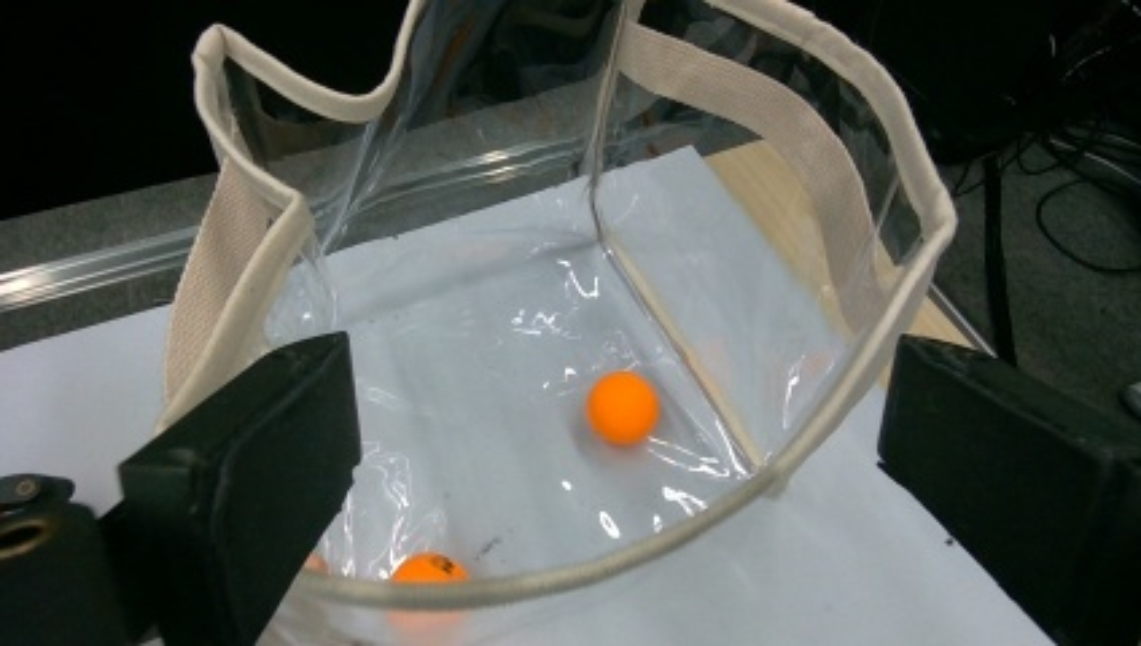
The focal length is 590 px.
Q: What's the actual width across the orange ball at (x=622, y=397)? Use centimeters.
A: Approx. 3.9 cm.
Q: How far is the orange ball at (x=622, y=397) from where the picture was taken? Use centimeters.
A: Approx. 32.7 cm.
